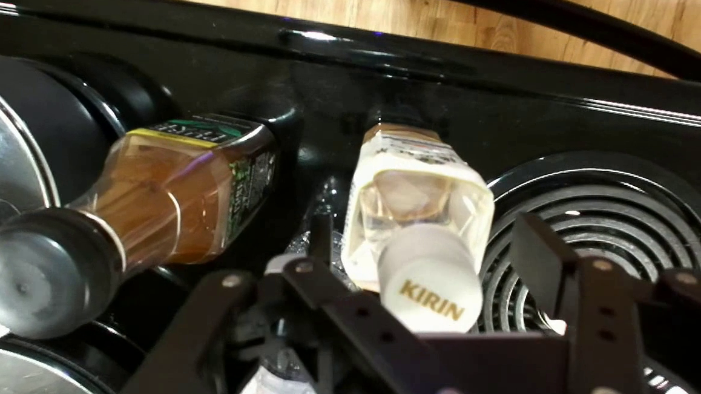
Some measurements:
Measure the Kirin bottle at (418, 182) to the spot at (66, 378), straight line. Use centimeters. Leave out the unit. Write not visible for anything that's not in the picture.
29
